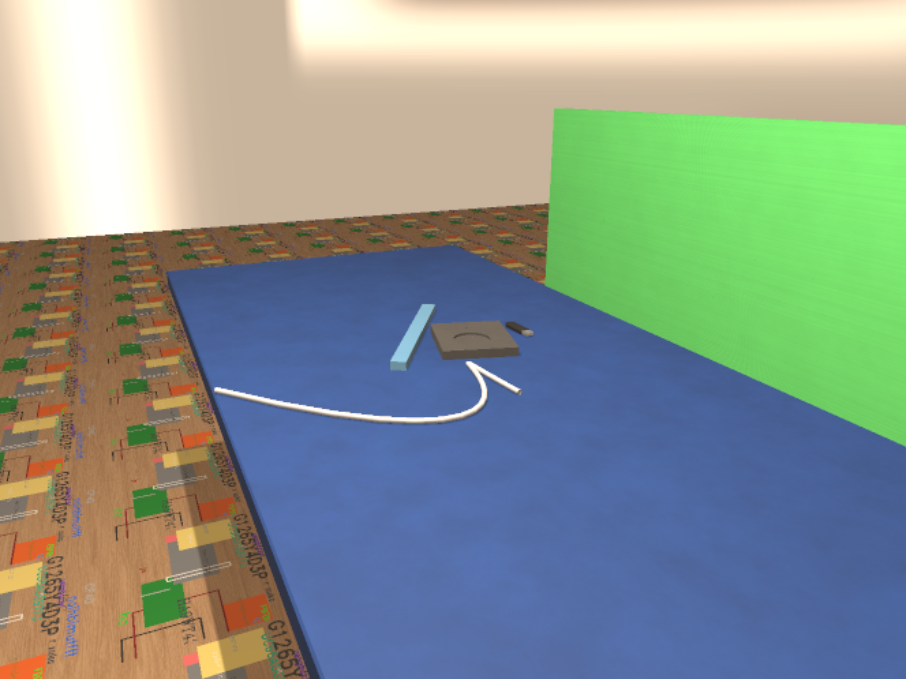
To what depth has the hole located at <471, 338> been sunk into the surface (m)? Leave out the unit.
0.003
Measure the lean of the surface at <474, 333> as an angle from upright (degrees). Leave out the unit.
86
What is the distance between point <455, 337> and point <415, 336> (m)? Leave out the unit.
0.054
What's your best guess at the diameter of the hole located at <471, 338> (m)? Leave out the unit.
0.050
